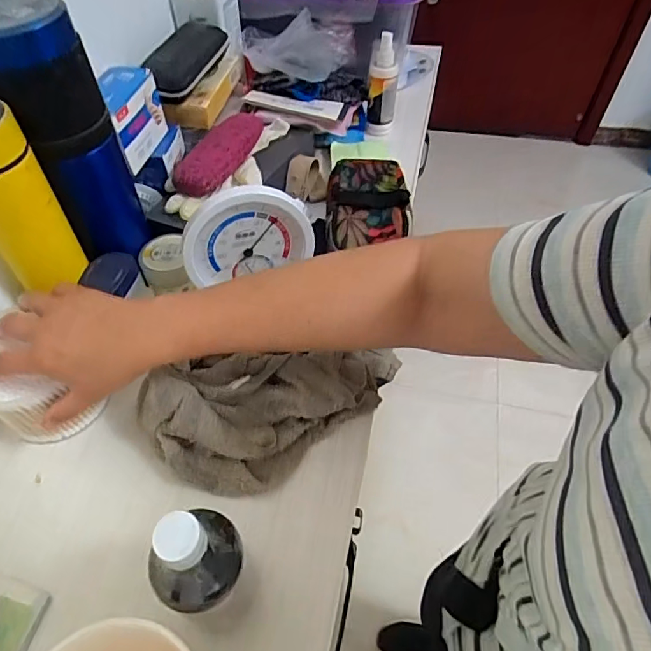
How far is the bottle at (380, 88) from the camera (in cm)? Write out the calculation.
Endpoints: (385, 30), (380, 134)
Actual size ≈ 14.6 cm
Apparent size = √((385 - 380)² + (134 - 30)²) = 104 px
Focal length ≈ 480 px
Depth = focal length × actual size / apparent size = 480 × 14.6 / 104 = 67.4 cm
